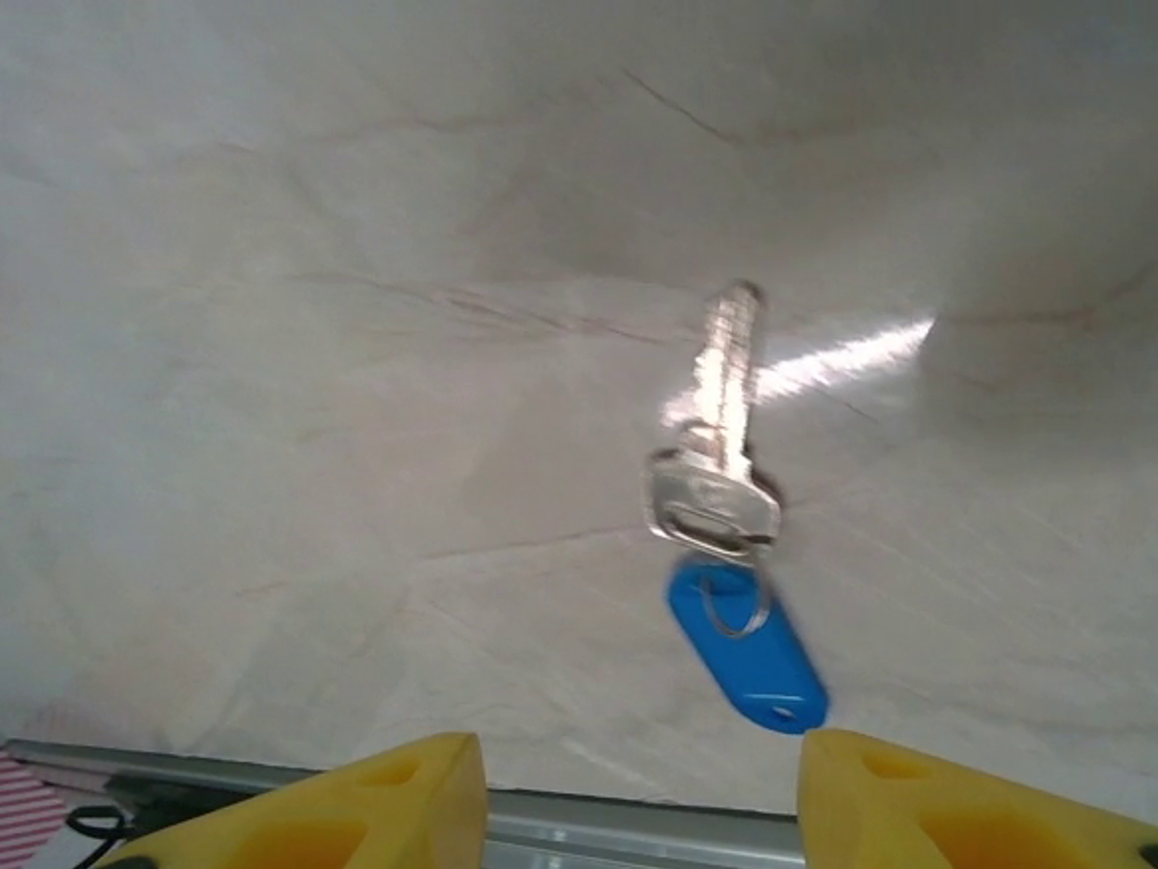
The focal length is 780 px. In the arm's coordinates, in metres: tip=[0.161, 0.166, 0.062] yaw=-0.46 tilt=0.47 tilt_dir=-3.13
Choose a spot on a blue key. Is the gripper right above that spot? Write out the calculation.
Blue key: at (738, 625)
Where the gripper would land: (766, 505)
Gap right in the picture ≈ -0.001 m
Gap up in the picture ≈ -0.030 m
Picture right, in the arm's axes = (cos(yaw), sin(yaw)) = (cos(-0.46), sin(-0.46)) = (0.896, -0.444)
Picture up, in the arm's axes = (-sin(yaw), cos(yaw)) = (0.444, 0.896)
Move = gap right · picture right + gap up · picture up = -0.001 · (0.896, -0.444) + (-0.030) · (0.444, 0.896) = (-0.014, -0.026) m
Goal = tip + move = (0.161, 0.166) + (-0.014, -0.026) = (0.147, 0.140) m
Distance to move = √((-0.014)² + (-0.026)²) = 0.030 m
Lined up (within 0.02 m)? 0.030 ≥ 0.02, so no
